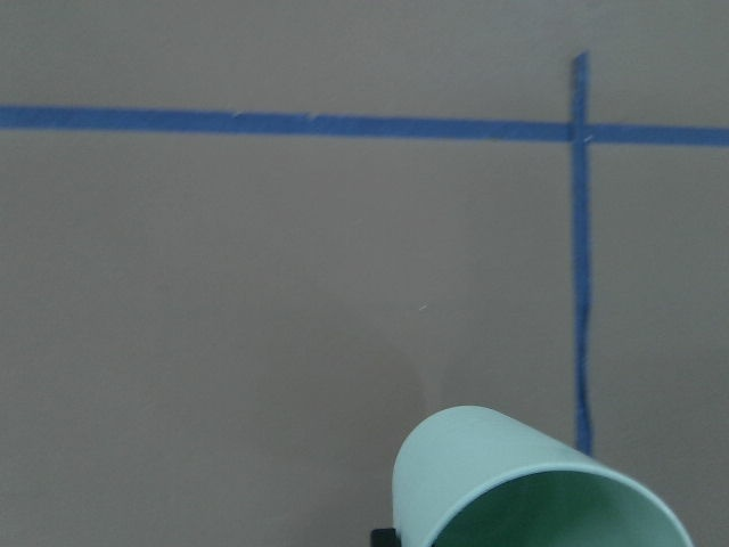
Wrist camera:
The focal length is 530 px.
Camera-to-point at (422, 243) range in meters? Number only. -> 0.249
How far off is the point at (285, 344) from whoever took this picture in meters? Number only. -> 0.237
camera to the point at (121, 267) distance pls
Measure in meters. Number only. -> 0.226
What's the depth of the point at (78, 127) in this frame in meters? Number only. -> 0.224
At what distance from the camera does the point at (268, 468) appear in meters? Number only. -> 0.235
